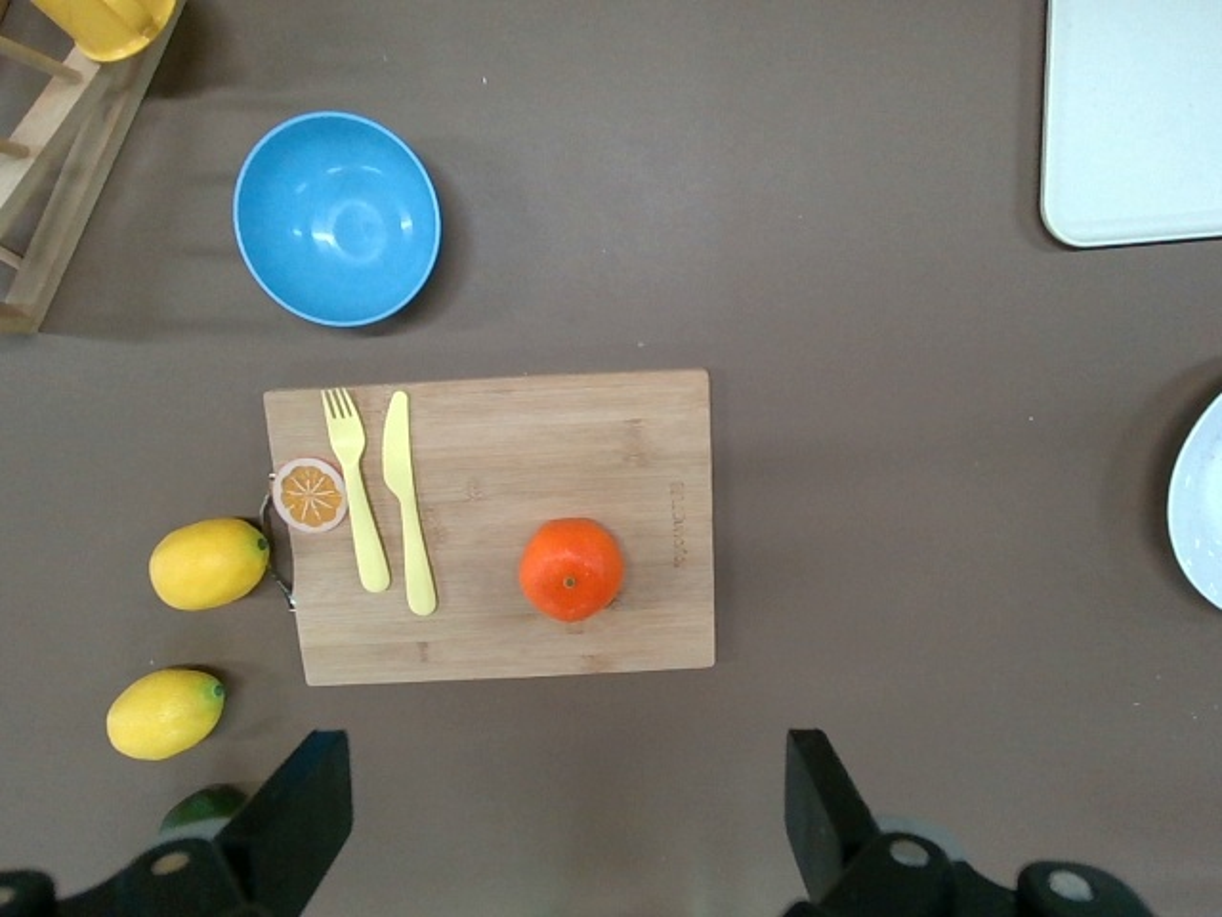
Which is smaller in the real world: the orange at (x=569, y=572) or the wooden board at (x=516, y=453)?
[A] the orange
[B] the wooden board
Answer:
A
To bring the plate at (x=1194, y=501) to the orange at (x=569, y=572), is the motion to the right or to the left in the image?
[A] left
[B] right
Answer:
A
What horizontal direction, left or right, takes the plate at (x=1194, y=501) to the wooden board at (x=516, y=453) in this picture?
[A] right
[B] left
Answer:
B
